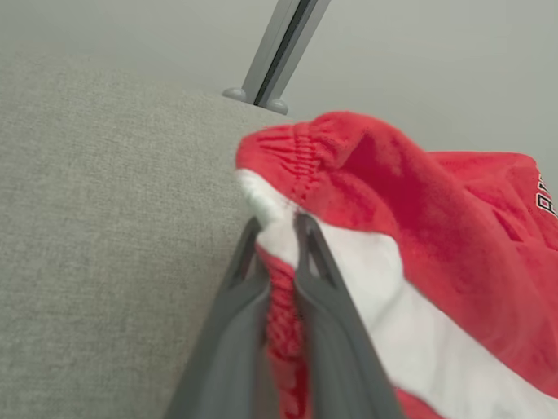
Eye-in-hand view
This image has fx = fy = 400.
In the actual world, the surface at (493, 309) is how far from the surface at (76, 219) (centimetres)? Return JSON.
Answer: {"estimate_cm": 18.1}
how far is the surface at (450, 11) from the surface at (538, 19) in real life
(Unit: centimetres) Return JSON.
Answer: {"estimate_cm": 17.1}
dist the surface at (470, 283) to the surface at (86, 124) (centimetres)? Return JSON.
Answer: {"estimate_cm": 21.3}
Which of the surface at (366, 169) and the surface at (538, 19) is at the greater distance from the camera? Return JSON.
Answer: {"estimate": "surface at (538, 19)"}
